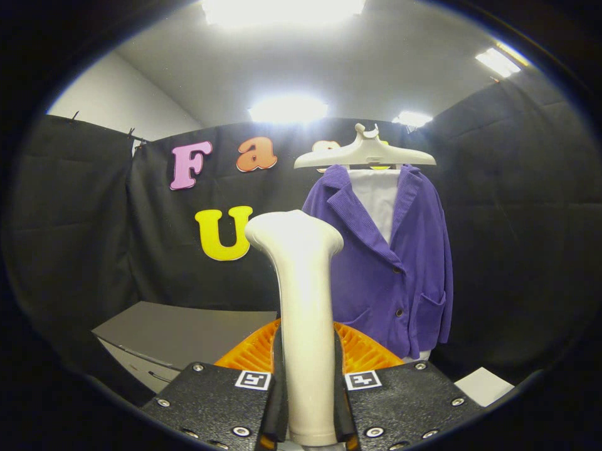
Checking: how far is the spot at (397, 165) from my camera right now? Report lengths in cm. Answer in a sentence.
The distance from the camera to the spot at (397, 165) is 44.4 cm.

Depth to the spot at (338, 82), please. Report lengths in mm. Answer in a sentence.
The camera is separated from the spot at (338, 82) by 1922 mm.

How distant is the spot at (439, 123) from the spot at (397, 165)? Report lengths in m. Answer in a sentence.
In the real scene, the spot at (397, 165) and the spot at (439, 123) are separated by 0.808 m, point to point.

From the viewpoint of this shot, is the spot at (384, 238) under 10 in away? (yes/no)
No.

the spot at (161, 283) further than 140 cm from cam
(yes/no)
No.

